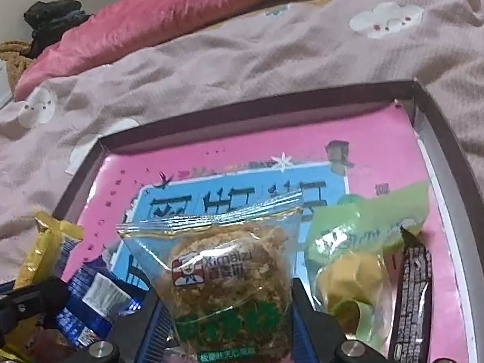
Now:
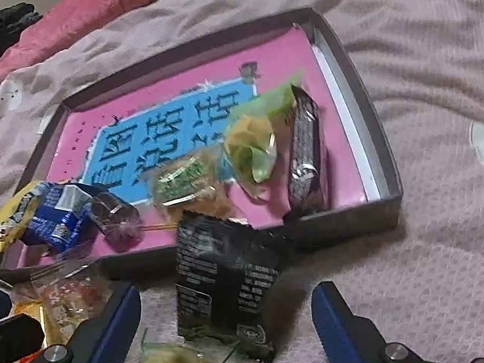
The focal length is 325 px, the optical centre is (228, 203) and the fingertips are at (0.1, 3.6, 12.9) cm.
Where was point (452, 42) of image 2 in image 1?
out of view
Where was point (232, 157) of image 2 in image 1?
[328, 305]
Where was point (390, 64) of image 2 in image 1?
out of view
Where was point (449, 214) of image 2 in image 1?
out of view
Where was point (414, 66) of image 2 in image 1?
out of view
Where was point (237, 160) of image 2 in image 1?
[334, 311]
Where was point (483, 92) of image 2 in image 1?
out of view
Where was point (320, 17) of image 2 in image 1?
[432, 102]
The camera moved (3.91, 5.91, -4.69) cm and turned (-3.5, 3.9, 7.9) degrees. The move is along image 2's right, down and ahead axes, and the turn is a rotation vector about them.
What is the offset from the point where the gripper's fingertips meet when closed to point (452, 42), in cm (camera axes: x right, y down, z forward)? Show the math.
Match in image 1: out of view, so can't triangulate
Estimated depth ≈ 19.1 cm
Right of the camera ≈ 18.2 cm
Down from the camera ≈ -13.1 cm
From the fingertips = (right, down, depth) − fingertips = (18.2, -13.1, 19.1) − (0.1, 3.6, 12.9) = (18.1, -16.7, 6.2) cm
Is that point where the fingertips would close? no
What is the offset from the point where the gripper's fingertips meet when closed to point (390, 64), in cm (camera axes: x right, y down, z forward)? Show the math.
Match in image 1: out of view, so can't triangulate
Estimated depth ≈ 20.2 cm
Right of the camera ≈ 12.0 cm
Down from the camera ≈ -10.4 cm
From the fingertips = (right, down, depth) − fingertips = (12.0, -10.4, 20.2) − (0.1, 3.6, 12.9) = (11.9, -14.0, 7.3) cm
Is that point where the fingertips would close? no
